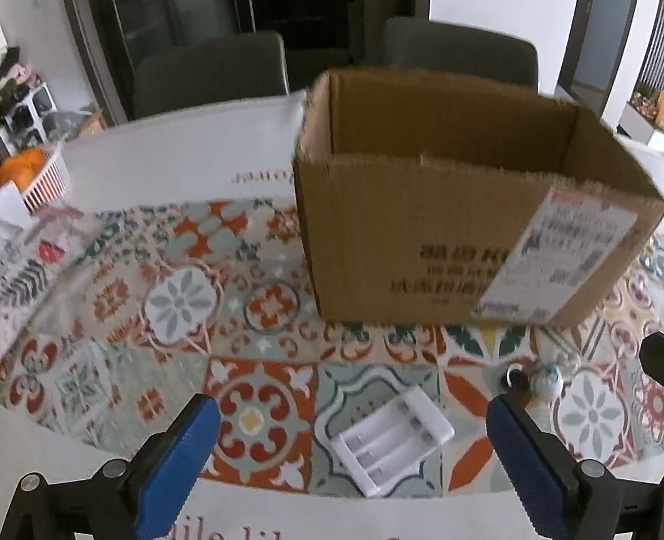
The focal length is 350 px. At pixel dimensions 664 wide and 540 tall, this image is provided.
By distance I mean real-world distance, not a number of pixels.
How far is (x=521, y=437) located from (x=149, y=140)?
0.660 metres

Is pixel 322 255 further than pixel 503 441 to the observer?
Yes

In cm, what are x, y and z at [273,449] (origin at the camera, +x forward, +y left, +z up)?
(22.1, 4.4, -12.7)

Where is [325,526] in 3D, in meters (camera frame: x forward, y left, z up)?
(0.184, 0.007, -0.170)

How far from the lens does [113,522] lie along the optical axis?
0.151 ft

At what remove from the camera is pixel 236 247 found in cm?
34.4

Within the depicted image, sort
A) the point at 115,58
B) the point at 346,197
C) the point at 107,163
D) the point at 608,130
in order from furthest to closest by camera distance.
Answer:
the point at 115,58, the point at 107,163, the point at 608,130, the point at 346,197

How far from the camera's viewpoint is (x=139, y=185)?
44.5cm

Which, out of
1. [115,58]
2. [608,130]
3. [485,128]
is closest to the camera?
[608,130]

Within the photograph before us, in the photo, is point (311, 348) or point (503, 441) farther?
point (311, 348)

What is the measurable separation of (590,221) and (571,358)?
4.80 inches

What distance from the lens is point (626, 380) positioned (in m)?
0.219

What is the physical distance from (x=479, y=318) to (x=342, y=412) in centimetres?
12.8

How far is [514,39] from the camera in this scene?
22.59 inches

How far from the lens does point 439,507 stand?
18.5 centimetres

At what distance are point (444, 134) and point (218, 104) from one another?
1.583 ft

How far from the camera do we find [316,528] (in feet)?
0.602

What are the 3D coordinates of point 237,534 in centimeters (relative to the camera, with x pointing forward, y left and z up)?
(18.1, 6.9, -18.0)

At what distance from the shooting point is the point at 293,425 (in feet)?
0.759

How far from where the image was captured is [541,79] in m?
1.139

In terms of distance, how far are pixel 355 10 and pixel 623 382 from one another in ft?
5.415

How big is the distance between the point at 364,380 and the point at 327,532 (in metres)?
0.117

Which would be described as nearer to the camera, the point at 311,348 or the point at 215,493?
the point at 215,493
